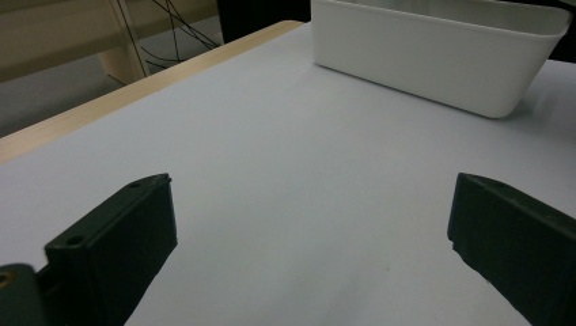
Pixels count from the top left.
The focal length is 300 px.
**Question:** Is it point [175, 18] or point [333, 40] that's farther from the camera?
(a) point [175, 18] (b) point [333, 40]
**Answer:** (a)

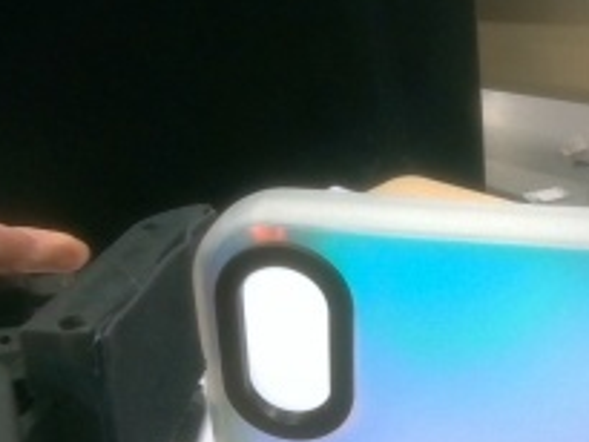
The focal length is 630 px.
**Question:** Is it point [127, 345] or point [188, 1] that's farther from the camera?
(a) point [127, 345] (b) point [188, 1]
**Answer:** (b)

